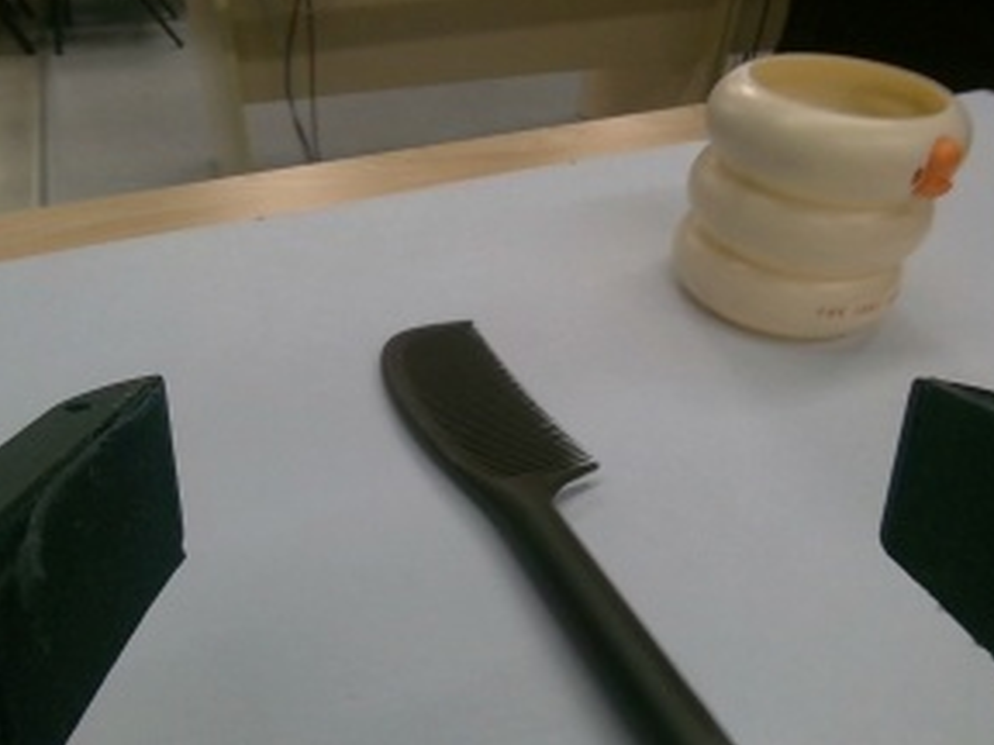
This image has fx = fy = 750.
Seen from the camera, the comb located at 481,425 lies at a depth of 27.8 cm.
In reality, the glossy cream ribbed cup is 9.5 cm wide.
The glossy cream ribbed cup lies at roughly 28.0 cm from the camera.
